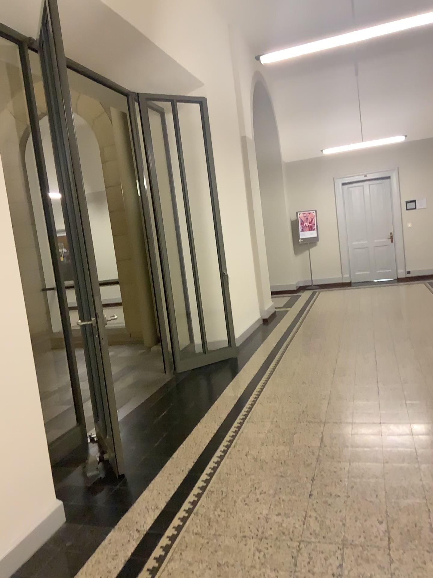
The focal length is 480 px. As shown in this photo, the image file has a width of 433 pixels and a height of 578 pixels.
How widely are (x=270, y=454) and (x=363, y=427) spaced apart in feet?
2.43

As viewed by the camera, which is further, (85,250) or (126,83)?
(126,83)

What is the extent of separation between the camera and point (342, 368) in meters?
4.83

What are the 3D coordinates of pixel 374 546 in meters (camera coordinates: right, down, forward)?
(0.73, 1.21, 2.20)

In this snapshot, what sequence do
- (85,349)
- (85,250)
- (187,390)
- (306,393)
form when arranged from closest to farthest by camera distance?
1. (85,250)
2. (85,349)
3. (306,393)
4. (187,390)

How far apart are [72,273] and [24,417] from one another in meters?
0.96

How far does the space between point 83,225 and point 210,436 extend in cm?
182

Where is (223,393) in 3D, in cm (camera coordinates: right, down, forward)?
(7, 103, 451)

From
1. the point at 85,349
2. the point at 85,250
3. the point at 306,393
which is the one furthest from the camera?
the point at 306,393

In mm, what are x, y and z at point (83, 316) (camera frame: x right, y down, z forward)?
(-890, 225, 3234)

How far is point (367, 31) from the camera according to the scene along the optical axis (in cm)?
373

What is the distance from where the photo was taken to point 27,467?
250cm

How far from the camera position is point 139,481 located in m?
3.05

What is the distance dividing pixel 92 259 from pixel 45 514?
1.50 m

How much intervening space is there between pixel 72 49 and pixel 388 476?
3.97m

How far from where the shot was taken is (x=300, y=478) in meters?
2.85

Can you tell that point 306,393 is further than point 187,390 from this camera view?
No

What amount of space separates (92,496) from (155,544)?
687mm

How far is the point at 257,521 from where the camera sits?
8.16ft

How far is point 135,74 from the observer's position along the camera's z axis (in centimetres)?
473

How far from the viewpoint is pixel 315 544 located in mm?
2264

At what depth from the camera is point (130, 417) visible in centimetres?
394

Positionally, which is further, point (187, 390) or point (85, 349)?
point (187, 390)
